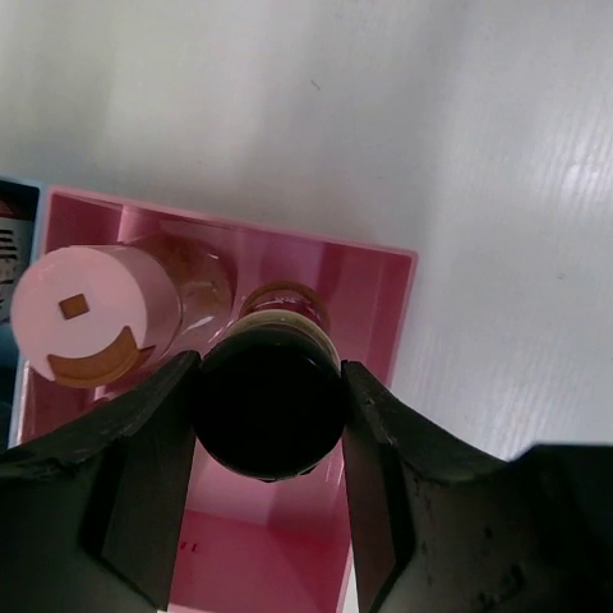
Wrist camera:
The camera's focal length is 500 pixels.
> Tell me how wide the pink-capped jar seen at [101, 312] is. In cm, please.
4.3 cm
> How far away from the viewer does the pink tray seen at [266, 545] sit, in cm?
26.1 cm
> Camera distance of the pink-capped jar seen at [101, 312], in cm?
16.1 cm
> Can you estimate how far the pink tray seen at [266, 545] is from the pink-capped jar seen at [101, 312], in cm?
16.5 cm
